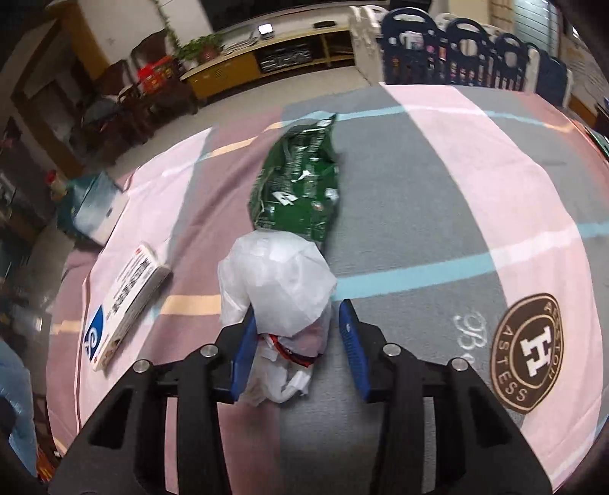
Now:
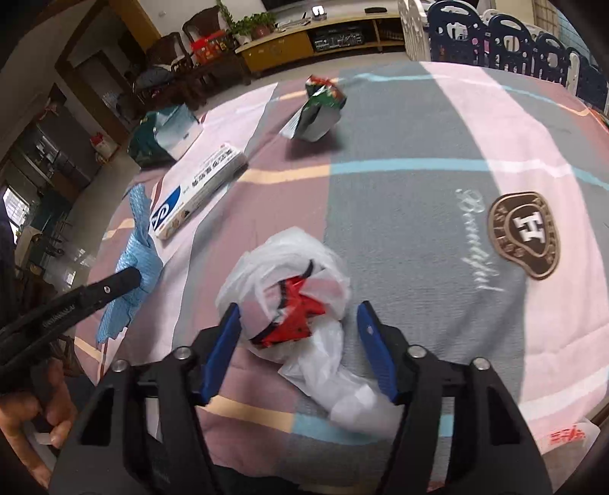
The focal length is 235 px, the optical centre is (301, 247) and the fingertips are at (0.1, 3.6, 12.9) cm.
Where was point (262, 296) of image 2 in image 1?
out of view
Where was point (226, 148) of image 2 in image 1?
[142, 256]
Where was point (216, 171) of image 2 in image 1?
[134, 294]
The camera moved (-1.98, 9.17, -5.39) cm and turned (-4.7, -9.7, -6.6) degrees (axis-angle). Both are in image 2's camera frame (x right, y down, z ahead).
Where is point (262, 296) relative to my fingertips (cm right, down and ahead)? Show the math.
In image 1: out of view, so can't triangulate
Depth ≈ 11.1 cm
Right of the camera = (x − centre x) × depth / focal length = (262 − 301) × 11.1 / 235 = -1.8 cm
Down from the camera = (y − centre y) × depth / focal length = (296 − 247) × 11.1 / 235 = 2.3 cm
Offset = (right, down, depth) − fingertips = (-1.8, 2.3, 11.1) − (0.1, 3.6, 12.9) = (-1.9, -1.3, -1.8) cm
Between the fingers? maybe
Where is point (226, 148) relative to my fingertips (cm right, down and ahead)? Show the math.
In image 1: (142, 256)
Lens distortion: too large to triangulate
Depth ≈ 24.3 cm
Right of the camera ≈ -8.6 cm
Down from the camera ≈ -11.3 cm
Offset = (right, down, depth) − fingertips = (-8.6, -11.3, 24.3) − (0.1, 3.6, 12.9) = (-8.7, -14.9, 11.4) cm
Between the fingers? no
